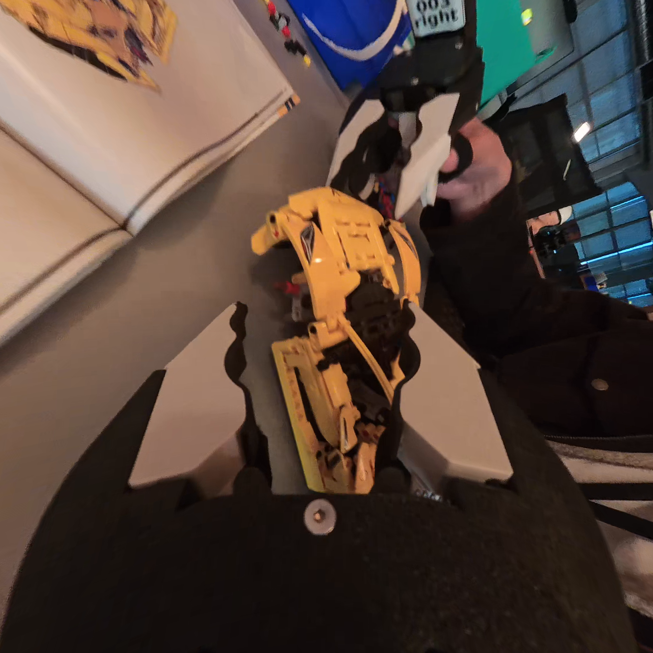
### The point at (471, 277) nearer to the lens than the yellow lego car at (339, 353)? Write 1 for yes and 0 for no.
0

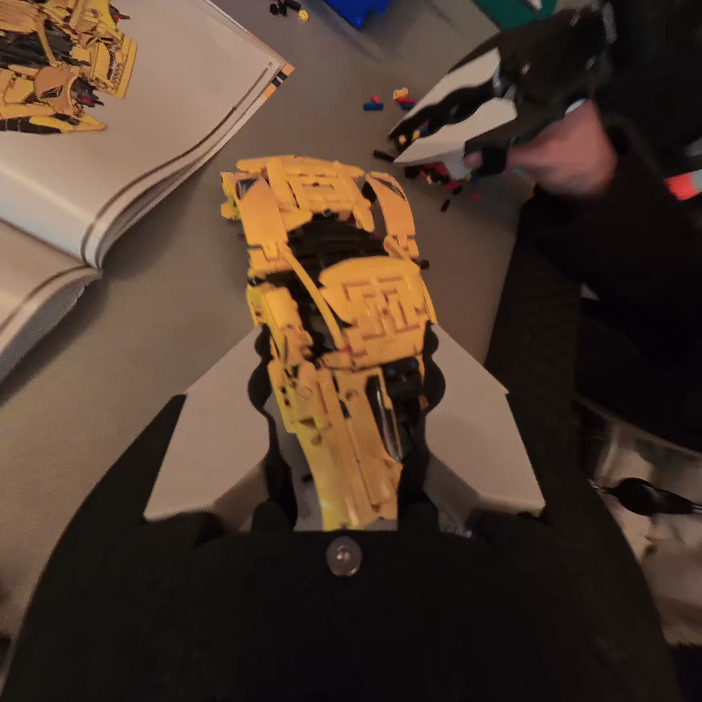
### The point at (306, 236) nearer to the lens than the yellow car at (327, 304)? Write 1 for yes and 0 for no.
0

